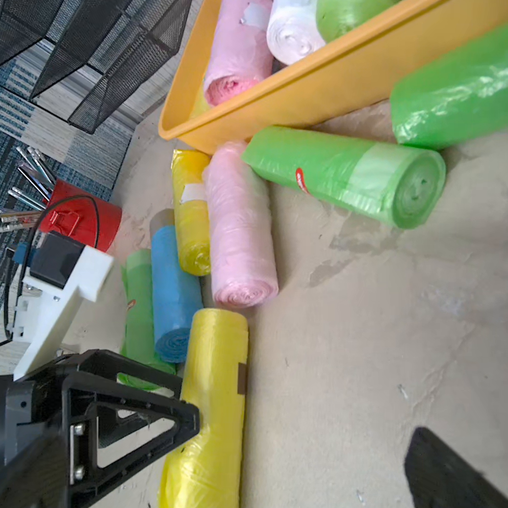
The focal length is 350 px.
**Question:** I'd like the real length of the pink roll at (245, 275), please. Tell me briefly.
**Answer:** Looks like 5.5 in.

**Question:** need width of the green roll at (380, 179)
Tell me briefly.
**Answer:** About 1.6 in.

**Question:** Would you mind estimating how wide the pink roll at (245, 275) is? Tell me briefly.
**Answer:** About 1.9 in across.

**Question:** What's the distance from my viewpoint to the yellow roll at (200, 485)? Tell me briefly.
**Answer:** 8.4 in, roughly.

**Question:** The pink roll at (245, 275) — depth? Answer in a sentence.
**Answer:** The pink roll at (245, 275) sits about 9.9 in away.

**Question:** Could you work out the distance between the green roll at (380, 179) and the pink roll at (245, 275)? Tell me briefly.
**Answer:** Approximately 4.2 in.

